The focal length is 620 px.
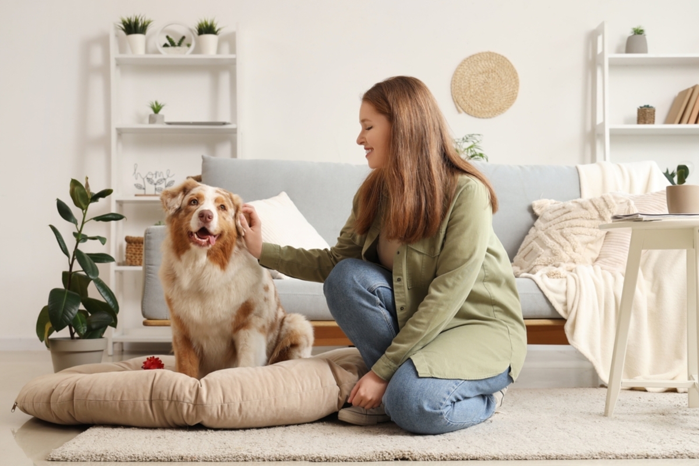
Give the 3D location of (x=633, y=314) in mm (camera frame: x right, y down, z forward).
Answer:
(1165, 336, 2525)

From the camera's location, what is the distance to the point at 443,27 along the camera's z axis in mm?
4277

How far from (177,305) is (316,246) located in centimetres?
112

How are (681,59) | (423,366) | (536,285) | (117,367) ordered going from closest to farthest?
(423,366) < (117,367) < (536,285) < (681,59)

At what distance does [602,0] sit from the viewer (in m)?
4.26

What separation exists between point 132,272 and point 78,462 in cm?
289

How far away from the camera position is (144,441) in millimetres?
1556

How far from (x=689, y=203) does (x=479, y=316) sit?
29.7 inches

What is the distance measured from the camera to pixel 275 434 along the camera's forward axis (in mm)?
1663

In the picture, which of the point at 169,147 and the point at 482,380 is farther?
the point at 169,147

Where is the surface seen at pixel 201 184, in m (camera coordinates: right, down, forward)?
(-0.45, -0.15, 1.87)

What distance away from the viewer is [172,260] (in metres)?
1.88

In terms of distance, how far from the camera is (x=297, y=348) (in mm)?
2020

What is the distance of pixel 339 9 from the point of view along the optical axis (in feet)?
14.0

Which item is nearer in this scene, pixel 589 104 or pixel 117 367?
pixel 117 367

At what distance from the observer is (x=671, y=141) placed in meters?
4.28

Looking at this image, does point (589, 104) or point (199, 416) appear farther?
point (589, 104)

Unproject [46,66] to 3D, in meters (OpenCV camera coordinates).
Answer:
(-2.07, -1.14, 4.20)

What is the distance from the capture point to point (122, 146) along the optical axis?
4.25 m

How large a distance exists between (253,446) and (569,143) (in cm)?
348

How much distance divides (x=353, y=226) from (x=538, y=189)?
5.43 feet

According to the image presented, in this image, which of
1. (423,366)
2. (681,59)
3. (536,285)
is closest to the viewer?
(423,366)

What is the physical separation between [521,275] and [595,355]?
1.55ft
